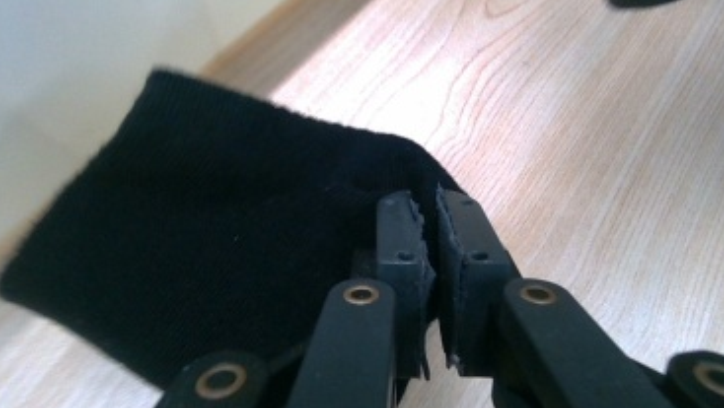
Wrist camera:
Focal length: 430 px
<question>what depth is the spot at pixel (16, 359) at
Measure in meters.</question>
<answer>0.123 meters</answer>
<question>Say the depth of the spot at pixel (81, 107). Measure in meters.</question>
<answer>0.119 meters</answer>
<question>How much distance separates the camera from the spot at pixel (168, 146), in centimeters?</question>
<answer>9.5 centimeters</answer>
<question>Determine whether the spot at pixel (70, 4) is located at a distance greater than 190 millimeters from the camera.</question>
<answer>nope</answer>
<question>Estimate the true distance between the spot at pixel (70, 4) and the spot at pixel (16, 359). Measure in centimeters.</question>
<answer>9.6 centimeters</answer>
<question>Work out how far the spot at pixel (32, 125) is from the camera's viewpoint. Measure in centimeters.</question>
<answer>11.0 centimeters</answer>
